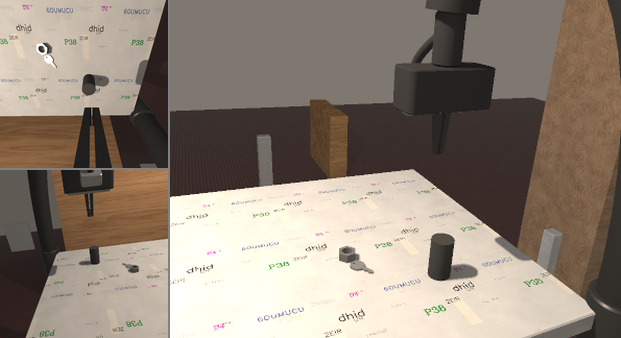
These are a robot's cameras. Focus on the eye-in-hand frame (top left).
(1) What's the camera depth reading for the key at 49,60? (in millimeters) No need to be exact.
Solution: 267 mm
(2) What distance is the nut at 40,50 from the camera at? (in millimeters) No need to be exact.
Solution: 252 mm
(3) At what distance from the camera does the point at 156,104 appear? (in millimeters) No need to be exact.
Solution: 1292 mm
